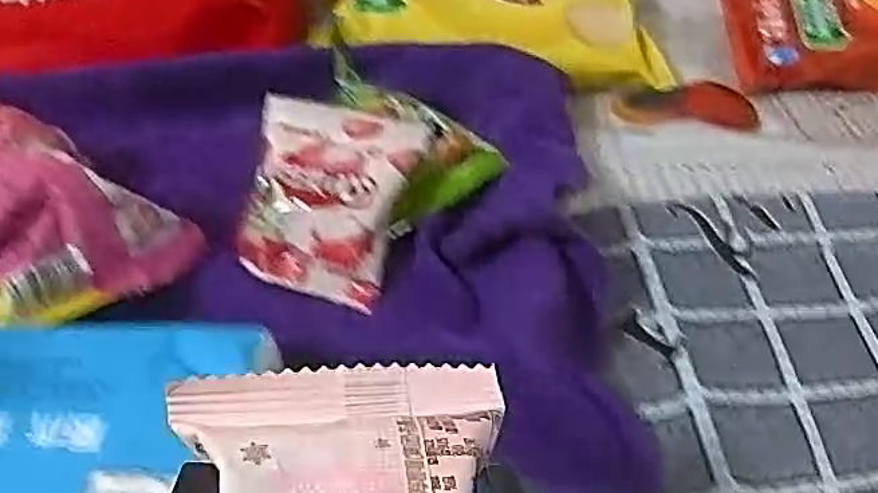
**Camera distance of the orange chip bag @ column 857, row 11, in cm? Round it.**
40 cm

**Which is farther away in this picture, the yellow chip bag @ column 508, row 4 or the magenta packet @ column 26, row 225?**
the yellow chip bag

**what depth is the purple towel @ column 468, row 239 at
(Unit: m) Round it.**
0.31 m

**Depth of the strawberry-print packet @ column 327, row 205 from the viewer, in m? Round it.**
0.31 m

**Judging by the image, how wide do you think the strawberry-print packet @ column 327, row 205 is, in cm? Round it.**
6 cm

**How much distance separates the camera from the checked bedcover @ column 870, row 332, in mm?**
272 mm

